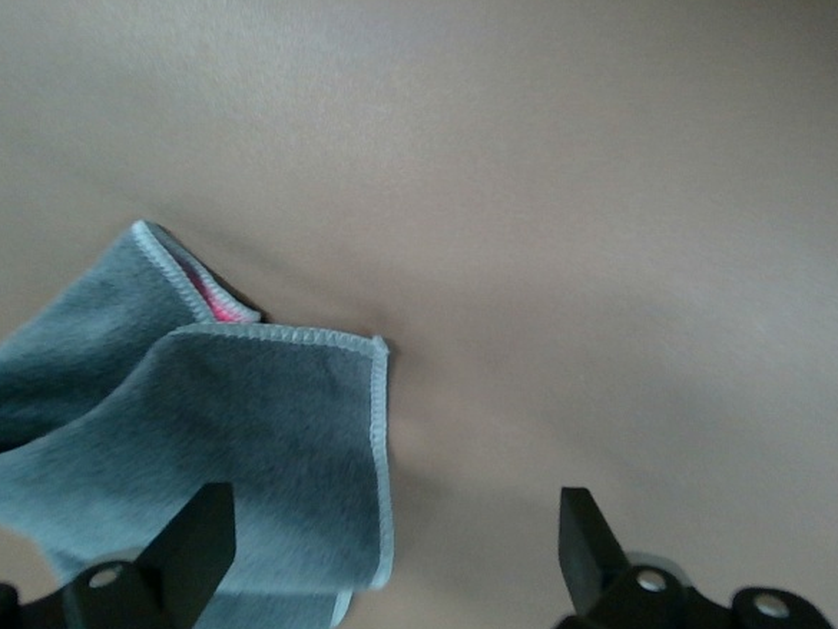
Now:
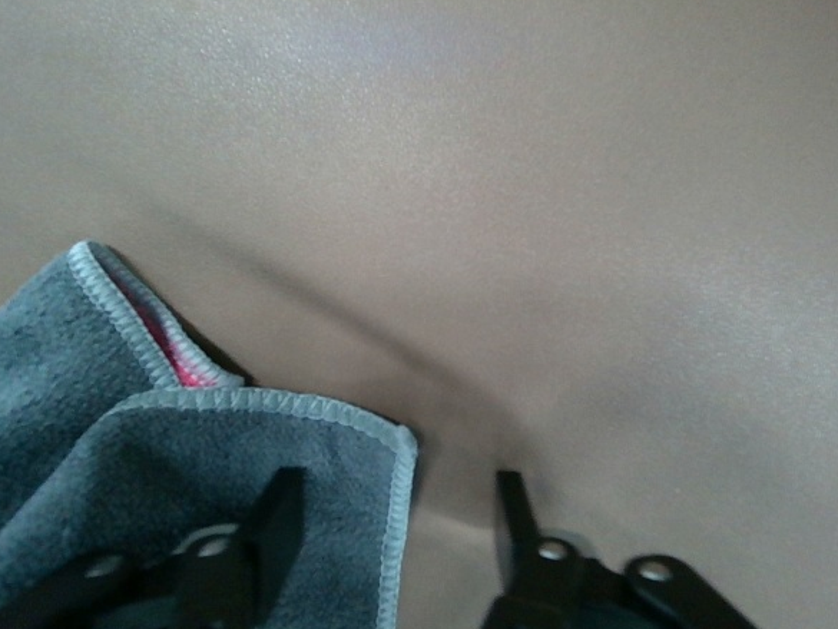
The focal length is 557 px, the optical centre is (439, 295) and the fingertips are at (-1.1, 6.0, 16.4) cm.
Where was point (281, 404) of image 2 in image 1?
[284, 335]
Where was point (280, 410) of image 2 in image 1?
[283, 339]
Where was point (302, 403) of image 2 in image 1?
[299, 334]
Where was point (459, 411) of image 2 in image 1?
[418, 332]
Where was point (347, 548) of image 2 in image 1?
[343, 428]
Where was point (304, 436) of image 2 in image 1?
[303, 358]
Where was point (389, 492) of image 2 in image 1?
[370, 386]
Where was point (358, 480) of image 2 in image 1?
[346, 387]
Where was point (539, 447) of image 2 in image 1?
[477, 352]
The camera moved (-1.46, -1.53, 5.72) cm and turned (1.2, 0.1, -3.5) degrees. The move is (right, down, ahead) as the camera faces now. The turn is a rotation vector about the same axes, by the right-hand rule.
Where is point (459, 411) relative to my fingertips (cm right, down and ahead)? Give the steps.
In image 1: (418, 332)
Lens distortion: small
With the camera's turn undone = (418, 332) rotated by (-1.2, -0.1, 3.5) degrees = (414, 342)
Parallax in y = 342 - 411 = -69 px
Pixels from centre = 342 - 295 = 47 px
Depth = (focal length · move down - pixels from centre · move ahead) / parallax = (557 · (-1.53) - 47 · 5.72) / (-69) = (-852.21 - 268.84) / (-69) = -1121.05 / (-69) = 16.2 cm
Right of the camera = (x - centre x) · depth / focal length = (459 - 439) · 16.2 / 557 = 0.6 cm
Down from the camera = (y - centre y) · depth / focal length = (411 - 295) · 16.2 / 557 = 3.4 cm
From the fingertips = (right, down, depth) - fingertips = (0.6, 3.4, 16.2) - (-1.1, 6.0, 16.4) = (1.7, -2.6, -0.2) cm
Between the fingers? no
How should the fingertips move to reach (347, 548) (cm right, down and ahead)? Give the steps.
In image 1: (343, 428)
Lens distortion: small
With the camera's turn undone = (343, 428) rotated by (-1.2, -0.1, 3.5) degrees = (333, 434)
Parallax in y = 434 - 548 = -114 px
Pixels from centre = 434 - 295 = 139 px
Depth = (focal length · move down - pixels from centre · move ahead) / parallax = (557 · (-1.53) - 139 · 5.72) / (-114) = (-852.21 - 795.08) / (-114) = -1647.29 / (-114) = 14.4 cm
Right of the camera = (x - centre x) · depth / focal length = (347 - 439) · 14.4 / 557 = -2.4 cm
Down from the camera = (y - centre y) · depth / focal length = (548 - 295) · 14.4 / 557 = 6.5 cm
From the fingertips = (right, down, depth) - fingertips = (-2.4, 6.5, 14.4) - (-1.1, 6.0, 16.4) = (-1.3, 0.5, -2.0) cm
Between the fingers? yes
